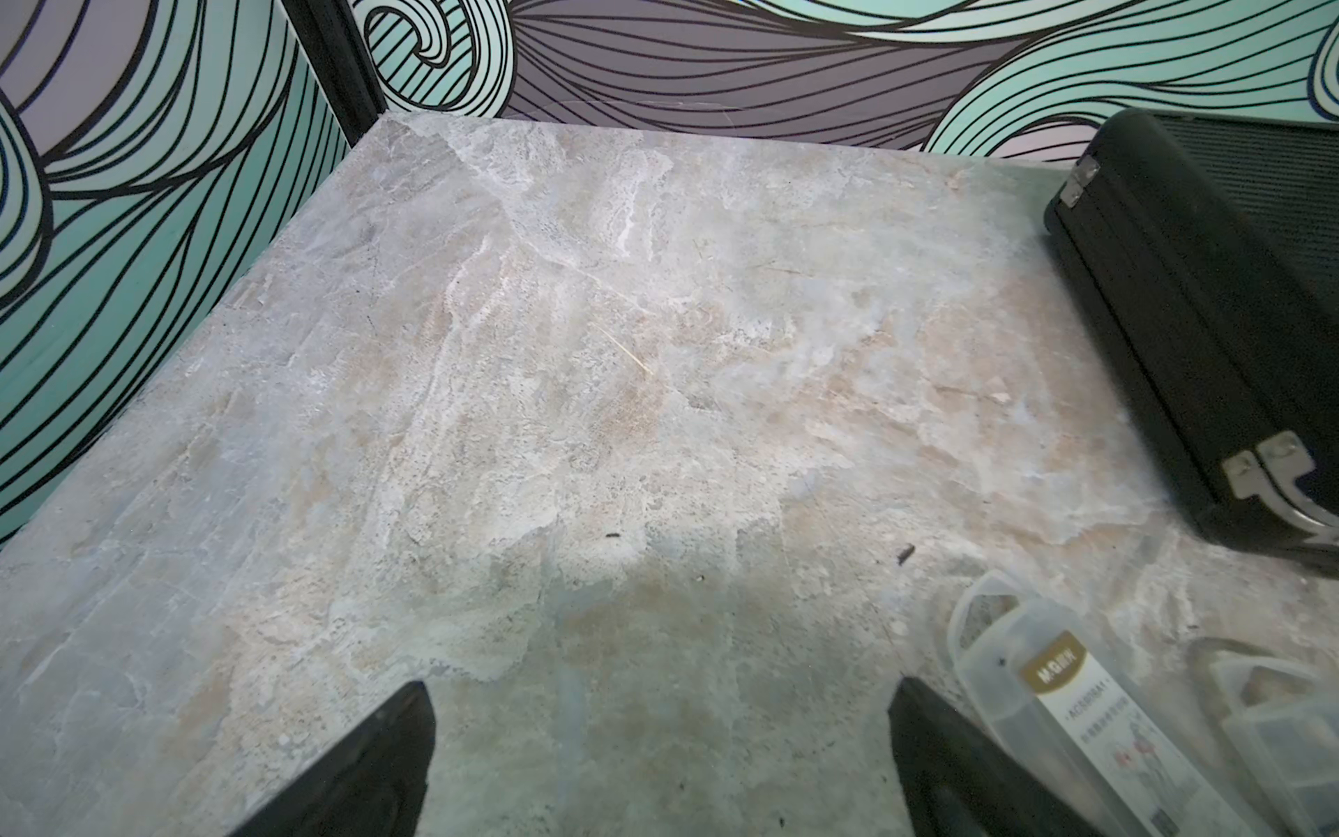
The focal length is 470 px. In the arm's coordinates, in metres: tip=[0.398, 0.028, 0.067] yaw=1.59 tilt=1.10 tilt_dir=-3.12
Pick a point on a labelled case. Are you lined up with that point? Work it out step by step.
Labelled case: pixel (1192, 213)
Spot straight below the gripper: (663, 729)
Offset right in the picture ≈ 0.235 m
Offset up in the picture ≈ 0.177 m
Picture right, in the arm's axes = (cos(yaw), sin(yaw)) = (cos(1.59), sin(1.59)) = (-0.019, 1.000)
Picture up, in the arm's axes = (-sin(yaw), cos(yaw)) = (-1.000, -0.019)
Move = offset right · picture right + offset up · picture up = 0.235 · (-0.019, 1.000) + 0.177 · (-1.000, -0.019) = (-0.181, 0.232) m
Target = tip + move = (0.398, 0.028) + (-0.181, 0.232) = (0.217, 0.260) m
Distance to move = √((-0.181)² + 0.232²) = 0.294 m
Lined up (within 0.02 m)? 0.294 ≥ 0.02, so no
